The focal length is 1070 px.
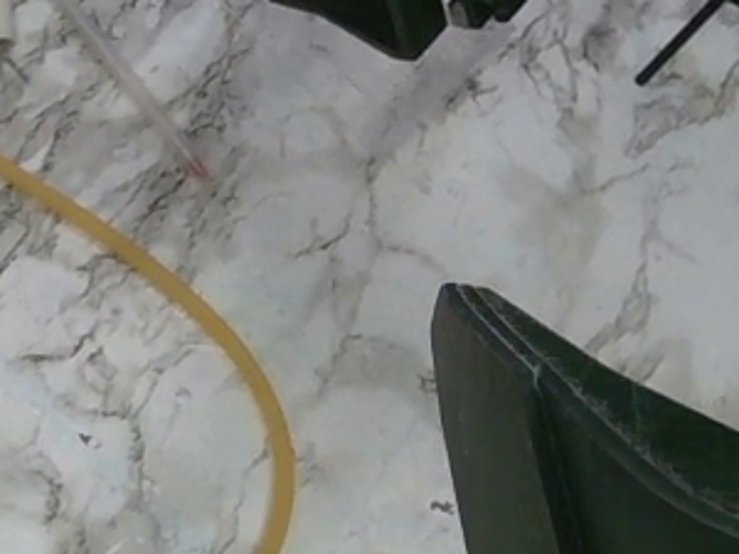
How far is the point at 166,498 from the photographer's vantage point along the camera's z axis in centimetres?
38.5

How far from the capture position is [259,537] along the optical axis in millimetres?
391

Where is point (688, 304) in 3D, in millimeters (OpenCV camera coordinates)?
(134, 10, 483)

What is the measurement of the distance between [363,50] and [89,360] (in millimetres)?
184

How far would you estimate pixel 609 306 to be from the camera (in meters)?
0.47

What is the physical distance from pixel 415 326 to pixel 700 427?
1.106 ft

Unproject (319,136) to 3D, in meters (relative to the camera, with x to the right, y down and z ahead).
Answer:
(-0.022, -0.060, 0.450)

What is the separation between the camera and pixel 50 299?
392 mm

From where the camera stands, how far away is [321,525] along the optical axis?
40.0 centimetres

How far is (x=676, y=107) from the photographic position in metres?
0.52

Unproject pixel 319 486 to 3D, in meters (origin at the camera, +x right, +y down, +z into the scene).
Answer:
(-0.020, 0.077, 0.405)

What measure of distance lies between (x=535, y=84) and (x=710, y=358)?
0.14 metres

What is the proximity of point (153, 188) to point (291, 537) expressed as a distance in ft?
0.47

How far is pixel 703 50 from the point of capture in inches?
20.94

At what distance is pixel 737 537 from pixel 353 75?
40.8 cm

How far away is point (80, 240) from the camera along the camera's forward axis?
0.40 metres

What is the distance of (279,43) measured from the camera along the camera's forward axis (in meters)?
0.46

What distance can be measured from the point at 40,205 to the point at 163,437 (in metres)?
0.10
